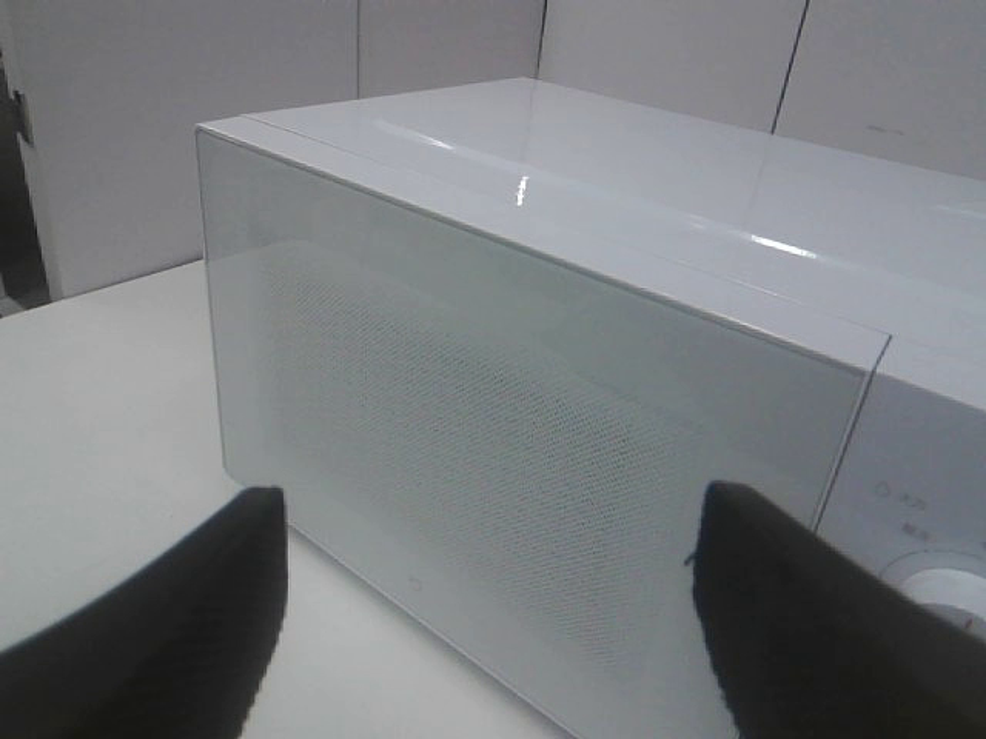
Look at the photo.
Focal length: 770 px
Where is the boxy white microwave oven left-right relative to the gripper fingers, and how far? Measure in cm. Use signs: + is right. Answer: +1.5
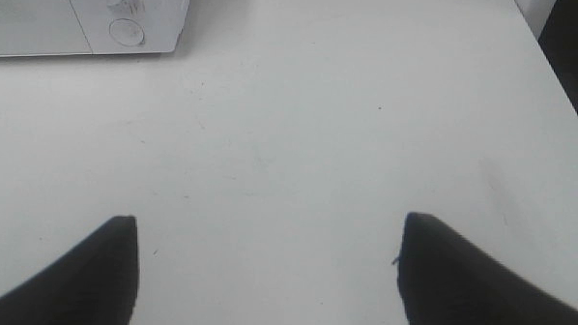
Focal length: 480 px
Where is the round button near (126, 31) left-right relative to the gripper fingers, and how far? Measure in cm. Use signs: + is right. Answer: -14.2
